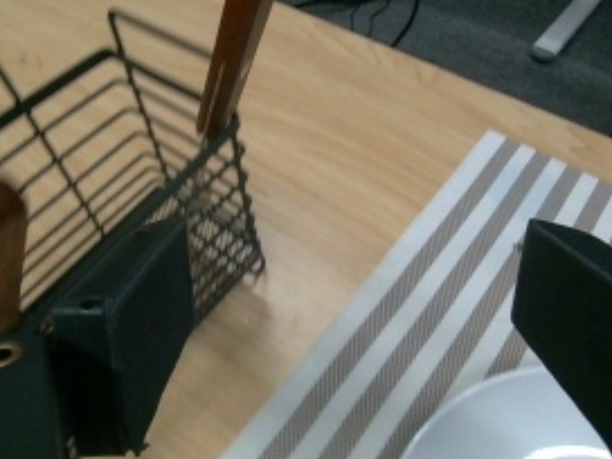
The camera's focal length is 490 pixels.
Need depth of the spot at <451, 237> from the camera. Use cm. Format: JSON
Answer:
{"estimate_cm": 30.9}
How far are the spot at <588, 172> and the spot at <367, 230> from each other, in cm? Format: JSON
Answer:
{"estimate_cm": 16.5}
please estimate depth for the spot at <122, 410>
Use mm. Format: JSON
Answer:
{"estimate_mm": 68}
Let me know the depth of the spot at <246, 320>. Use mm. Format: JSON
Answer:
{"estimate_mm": 279}
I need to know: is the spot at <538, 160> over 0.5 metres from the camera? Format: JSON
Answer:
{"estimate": false}
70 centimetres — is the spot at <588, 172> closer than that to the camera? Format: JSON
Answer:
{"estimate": true}
